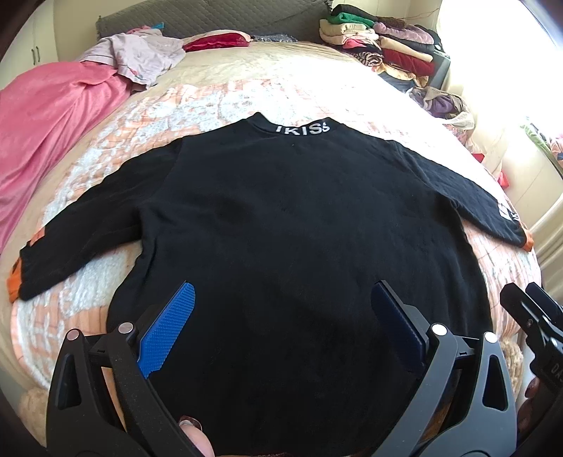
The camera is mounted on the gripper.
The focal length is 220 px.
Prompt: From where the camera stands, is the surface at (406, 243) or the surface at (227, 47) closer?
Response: The surface at (406, 243), by the look of it.

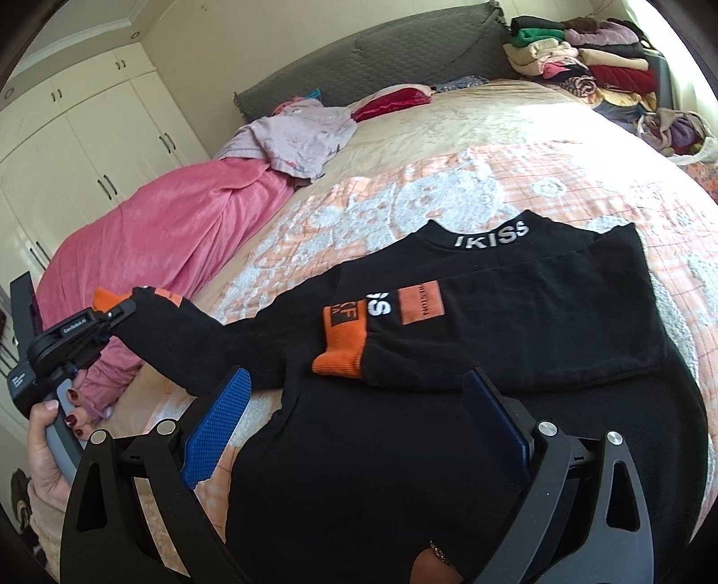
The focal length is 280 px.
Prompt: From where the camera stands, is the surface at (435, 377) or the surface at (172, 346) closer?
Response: The surface at (435, 377), by the look of it.

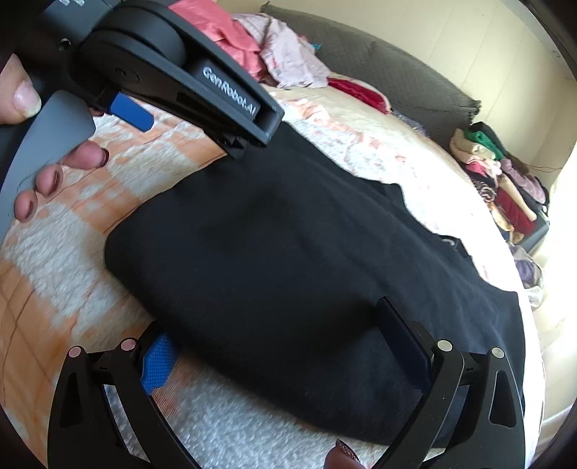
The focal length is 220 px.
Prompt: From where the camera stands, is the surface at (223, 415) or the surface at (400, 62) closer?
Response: The surface at (223, 415), by the look of it.

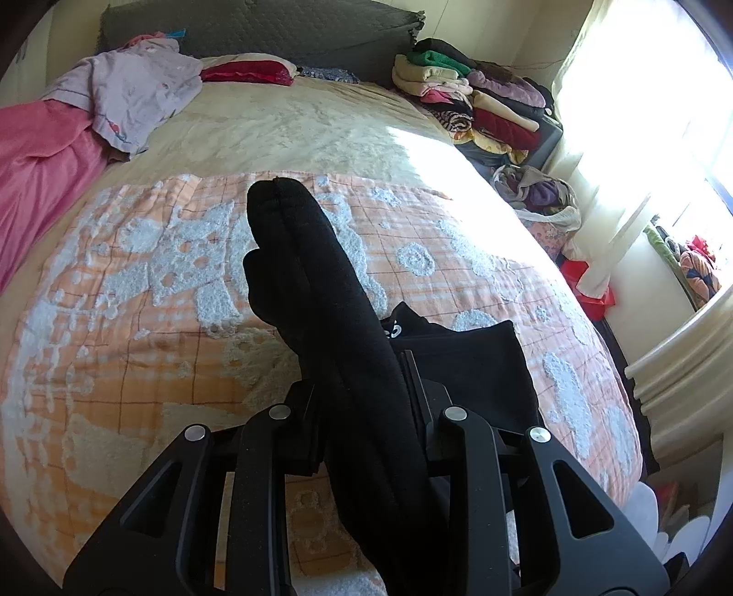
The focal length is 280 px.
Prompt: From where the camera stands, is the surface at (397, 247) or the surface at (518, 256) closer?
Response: The surface at (397, 247), by the look of it.

